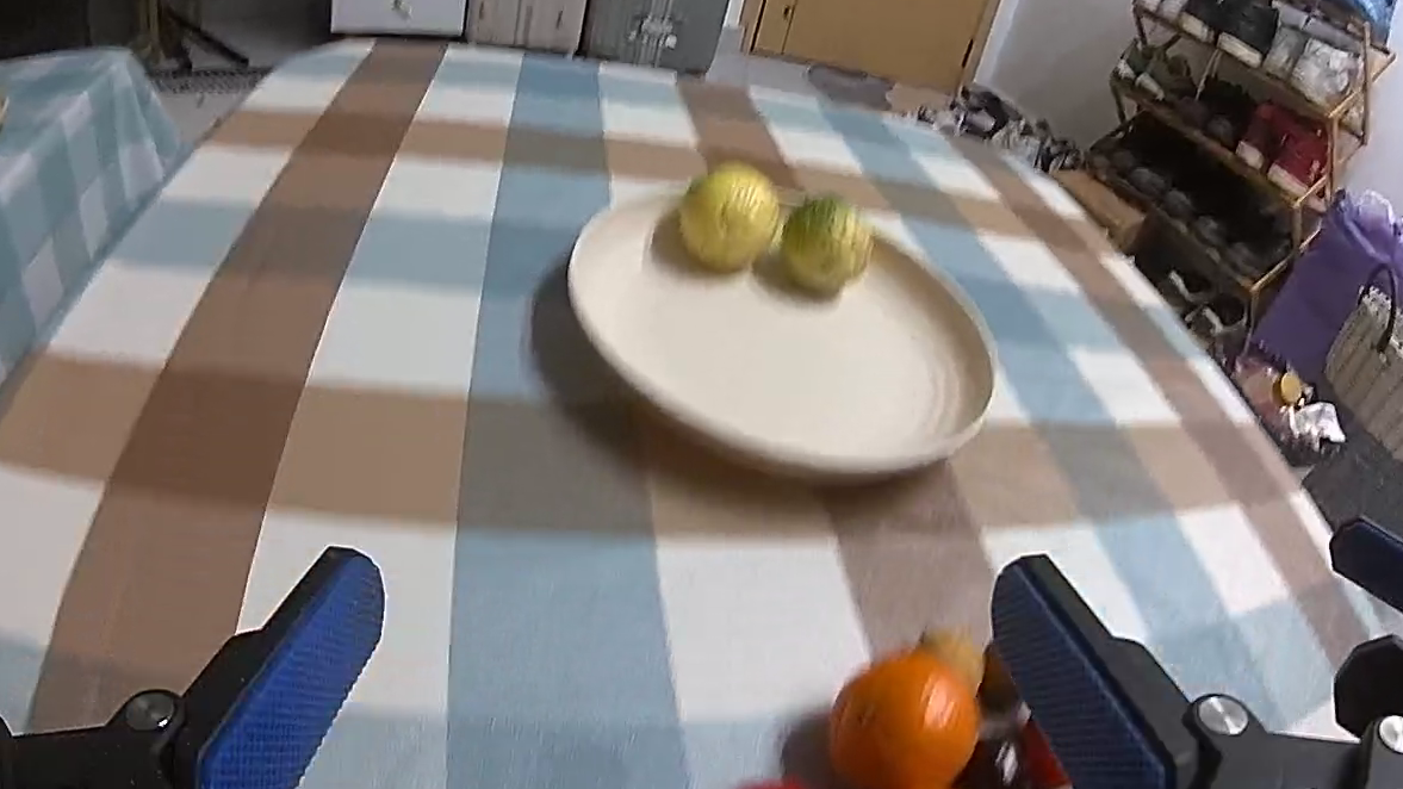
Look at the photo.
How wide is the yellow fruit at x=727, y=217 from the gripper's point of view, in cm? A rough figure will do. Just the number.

6

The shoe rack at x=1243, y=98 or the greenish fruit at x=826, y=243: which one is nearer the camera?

greenish fruit

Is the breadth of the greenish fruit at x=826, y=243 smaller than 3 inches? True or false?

true

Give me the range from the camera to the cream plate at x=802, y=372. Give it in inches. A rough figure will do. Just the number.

13

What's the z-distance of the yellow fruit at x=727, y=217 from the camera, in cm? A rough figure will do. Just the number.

36

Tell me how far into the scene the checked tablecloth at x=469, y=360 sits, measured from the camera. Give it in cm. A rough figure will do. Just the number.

29

